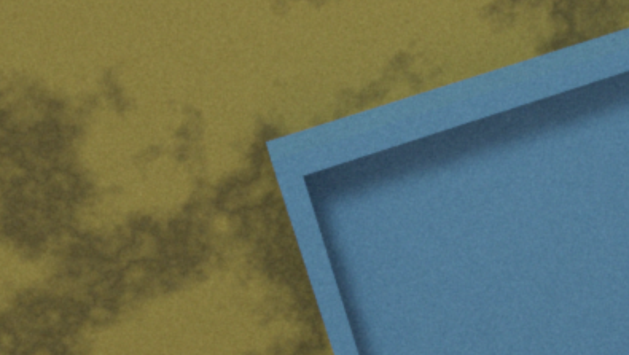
The extra depth of the tray at <596, 266> over the spot at pixel <338, 153> is 1.3 in.
The distance between the camera and the spot at pixel <384, 171> comes out to 7.9 in.
Comparing how far the spot at pixel <562, 328> and the spot at pixel <223, 34> are from the camera, the nearer is the spot at pixel <223, 34>.
From the viewpoint of this photo, the spot at pixel <107, 339> is 8.2 in away.
In camera coordinates, the spot at pixel <347, 239> has a depth of 8.1 in.
